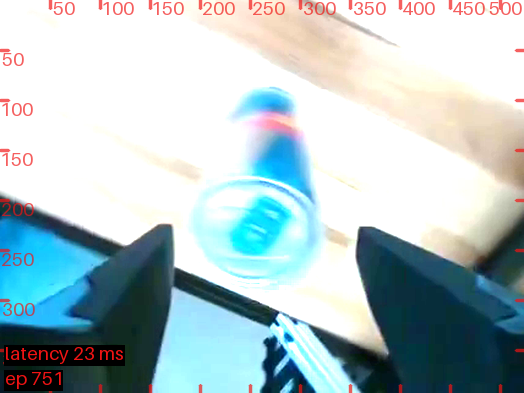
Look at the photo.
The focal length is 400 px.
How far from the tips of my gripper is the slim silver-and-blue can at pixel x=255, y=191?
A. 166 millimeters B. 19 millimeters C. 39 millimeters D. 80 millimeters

C

